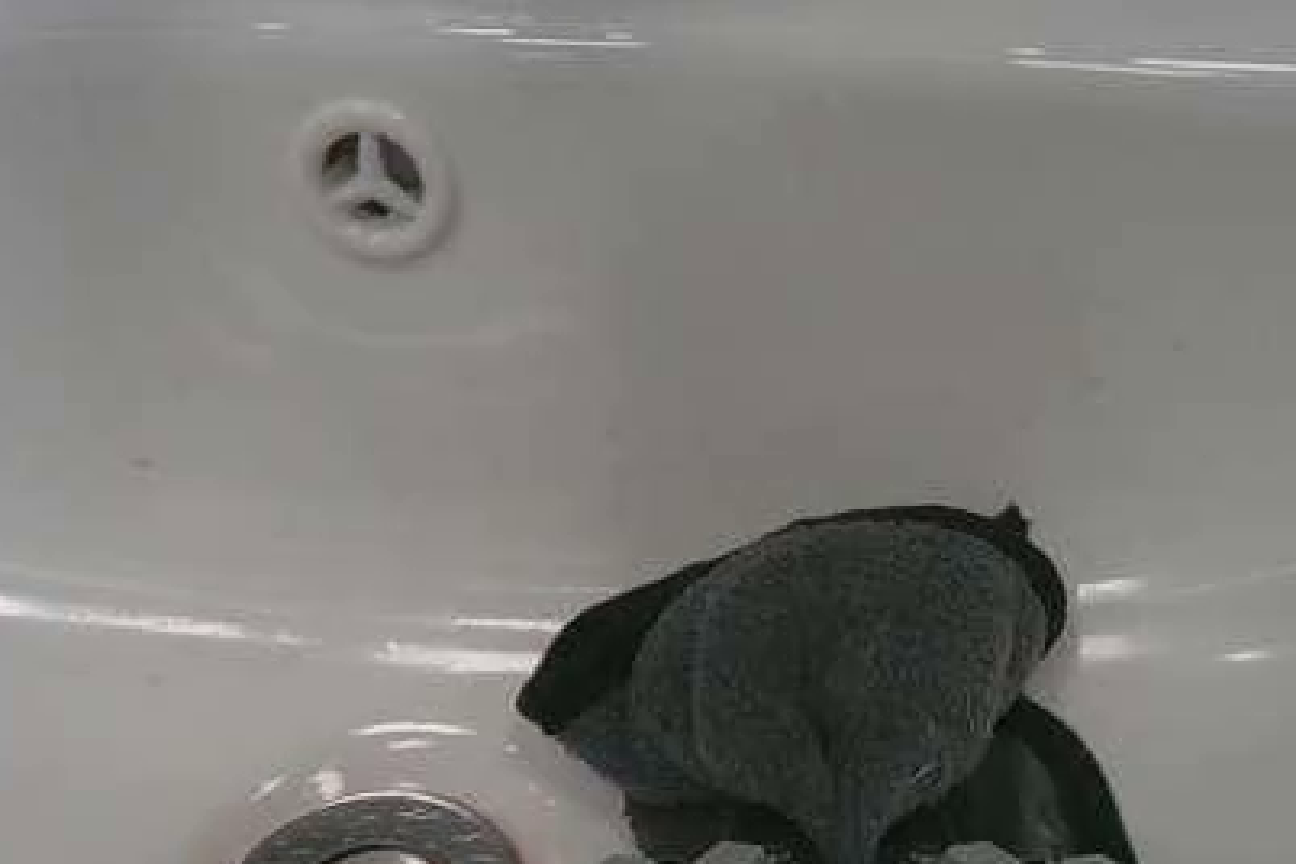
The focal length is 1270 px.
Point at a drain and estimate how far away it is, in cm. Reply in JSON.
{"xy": [369, 162], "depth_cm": 23.6}
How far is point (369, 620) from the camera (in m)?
0.287
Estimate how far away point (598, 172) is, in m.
0.234
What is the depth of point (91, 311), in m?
0.259
